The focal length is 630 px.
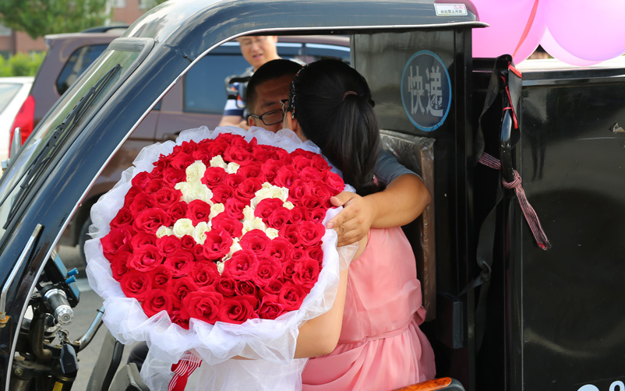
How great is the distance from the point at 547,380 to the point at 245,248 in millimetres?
929

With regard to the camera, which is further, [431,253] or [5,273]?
[431,253]

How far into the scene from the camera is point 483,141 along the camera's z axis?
1680 millimetres

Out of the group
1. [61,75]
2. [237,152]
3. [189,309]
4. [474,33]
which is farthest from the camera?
[61,75]

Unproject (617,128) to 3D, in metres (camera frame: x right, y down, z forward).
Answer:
(0.82, -0.18, 1.69)

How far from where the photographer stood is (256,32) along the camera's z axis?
1.48 m

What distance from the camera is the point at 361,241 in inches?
67.5

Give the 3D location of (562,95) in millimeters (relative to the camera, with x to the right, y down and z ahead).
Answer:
(655, -263, 1650)

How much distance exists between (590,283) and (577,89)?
1.73 feet

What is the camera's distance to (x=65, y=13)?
22259mm

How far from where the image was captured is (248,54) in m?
4.33

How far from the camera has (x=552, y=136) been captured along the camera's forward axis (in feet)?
5.43

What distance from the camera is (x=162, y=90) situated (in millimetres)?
1437

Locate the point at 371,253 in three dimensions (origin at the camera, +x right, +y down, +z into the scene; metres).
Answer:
(0.17, 0.17, 1.81)

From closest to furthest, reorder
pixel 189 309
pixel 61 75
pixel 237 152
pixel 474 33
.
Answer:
pixel 189 309 → pixel 237 152 → pixel 474 33 → pixel 61 75

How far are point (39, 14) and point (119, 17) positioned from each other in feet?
59.5

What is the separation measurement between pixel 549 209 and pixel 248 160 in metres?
0.81

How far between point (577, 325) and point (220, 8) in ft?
4.12

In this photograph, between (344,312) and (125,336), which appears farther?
(344,312)

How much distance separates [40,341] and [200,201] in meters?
0.64

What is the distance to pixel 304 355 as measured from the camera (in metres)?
1.52

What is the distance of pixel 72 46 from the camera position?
5.72 m
